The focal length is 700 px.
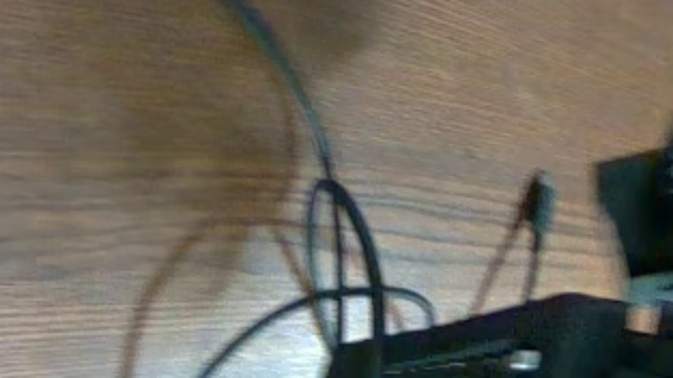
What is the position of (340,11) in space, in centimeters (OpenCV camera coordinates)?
(0.2, -6.5, 26.4)

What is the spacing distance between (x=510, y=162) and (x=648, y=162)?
0.134 meters

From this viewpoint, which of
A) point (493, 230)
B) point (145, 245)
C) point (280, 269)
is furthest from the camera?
point (493, 230)

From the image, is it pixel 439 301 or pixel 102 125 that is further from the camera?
pixel 439 301

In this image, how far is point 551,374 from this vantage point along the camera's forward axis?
0.162m

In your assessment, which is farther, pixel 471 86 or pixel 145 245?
pixel 471 86

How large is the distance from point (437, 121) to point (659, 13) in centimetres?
18.3

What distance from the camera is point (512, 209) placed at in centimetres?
34.4

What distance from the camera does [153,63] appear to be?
0.224 m

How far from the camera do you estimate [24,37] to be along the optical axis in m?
0.201

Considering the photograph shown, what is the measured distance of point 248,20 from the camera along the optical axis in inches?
9.52

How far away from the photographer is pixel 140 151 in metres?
0.226

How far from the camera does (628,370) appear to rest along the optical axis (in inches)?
6.02

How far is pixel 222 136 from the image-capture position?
0.242m

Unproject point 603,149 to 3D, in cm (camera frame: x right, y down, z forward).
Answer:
(14.9, -2.2, 38.4)

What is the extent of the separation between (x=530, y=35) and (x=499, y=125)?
0.148 feet

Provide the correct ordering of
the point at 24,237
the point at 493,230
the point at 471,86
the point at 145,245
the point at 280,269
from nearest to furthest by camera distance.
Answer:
the point at 24,237
the point at 145,245
the point at 280,269
the point at 471,86
the point at 493,230

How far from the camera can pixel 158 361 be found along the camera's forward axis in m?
0.240

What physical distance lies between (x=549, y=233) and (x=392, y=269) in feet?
0.366

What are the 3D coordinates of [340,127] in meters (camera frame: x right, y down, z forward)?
(0.002, -0.023, 0.272)

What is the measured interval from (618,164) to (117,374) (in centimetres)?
17.4

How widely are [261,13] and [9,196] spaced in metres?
0.099

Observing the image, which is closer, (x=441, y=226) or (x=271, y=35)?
(x=271, y=35)
